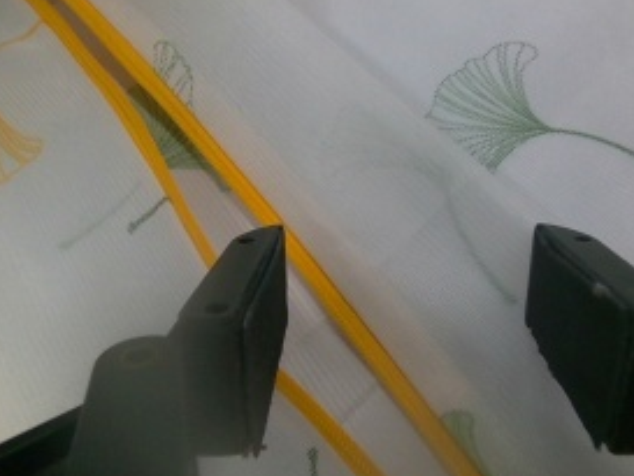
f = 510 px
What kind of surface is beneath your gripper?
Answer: It is a whitish surface with a printed leaf pattern.
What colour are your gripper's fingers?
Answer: Black or dark grey
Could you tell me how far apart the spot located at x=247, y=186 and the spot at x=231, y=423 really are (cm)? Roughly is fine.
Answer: About 8 cm.
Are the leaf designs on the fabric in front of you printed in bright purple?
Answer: No, the leaf designs are green and yellow, not purple.
